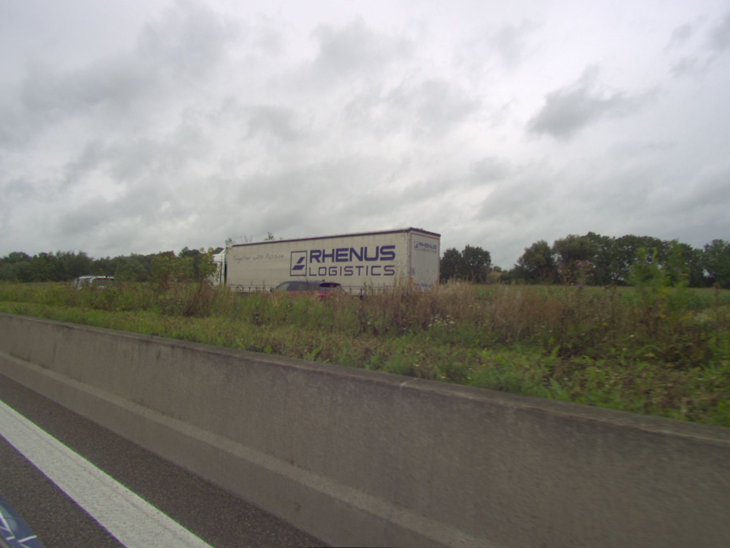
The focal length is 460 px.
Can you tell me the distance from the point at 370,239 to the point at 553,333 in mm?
17013

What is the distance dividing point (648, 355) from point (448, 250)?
1575 centimetres

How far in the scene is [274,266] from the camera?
986 inches

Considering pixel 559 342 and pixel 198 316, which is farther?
pixel 198 316

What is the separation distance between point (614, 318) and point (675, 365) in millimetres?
558

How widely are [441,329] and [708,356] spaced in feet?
7.12

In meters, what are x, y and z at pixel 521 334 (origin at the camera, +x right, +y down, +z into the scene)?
(1.33, 0.50, 3.91)

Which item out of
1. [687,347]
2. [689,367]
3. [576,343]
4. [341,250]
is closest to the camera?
[689,367]

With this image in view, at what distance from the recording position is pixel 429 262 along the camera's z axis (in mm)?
18675

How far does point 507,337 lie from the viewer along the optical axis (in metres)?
4.03

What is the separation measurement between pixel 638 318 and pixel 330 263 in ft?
62.8

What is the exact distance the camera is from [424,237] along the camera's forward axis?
18.9 meters

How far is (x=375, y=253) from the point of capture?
2053 centimetres

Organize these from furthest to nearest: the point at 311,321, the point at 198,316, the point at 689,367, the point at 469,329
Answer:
the point at 198,316
the point at 311,321
the point at 469,329
the point at 689,367

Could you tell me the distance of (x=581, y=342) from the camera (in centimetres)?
346

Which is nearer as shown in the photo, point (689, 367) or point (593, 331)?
point (689, 367)

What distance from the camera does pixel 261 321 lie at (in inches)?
240

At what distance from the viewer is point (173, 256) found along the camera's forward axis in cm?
880

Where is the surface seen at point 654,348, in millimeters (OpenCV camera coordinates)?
(2105, 525, 3388)

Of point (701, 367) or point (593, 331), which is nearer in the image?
point (701, 367)

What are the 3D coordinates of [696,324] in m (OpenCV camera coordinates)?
(2.27, 0.34, 3.19)

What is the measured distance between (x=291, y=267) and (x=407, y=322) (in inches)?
754

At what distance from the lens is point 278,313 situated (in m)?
5.99
